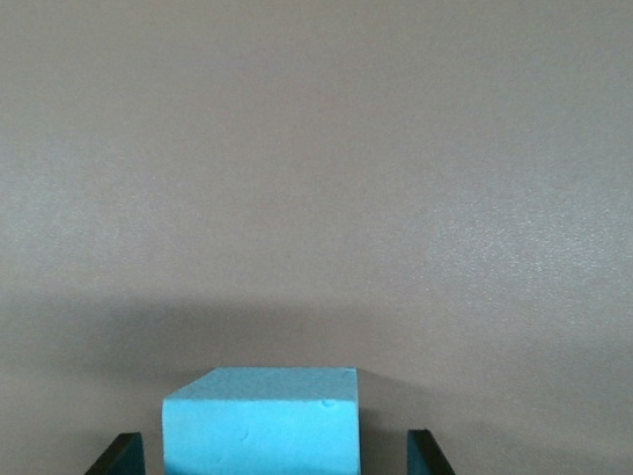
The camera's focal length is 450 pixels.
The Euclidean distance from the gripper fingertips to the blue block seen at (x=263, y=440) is 35 millimeters.
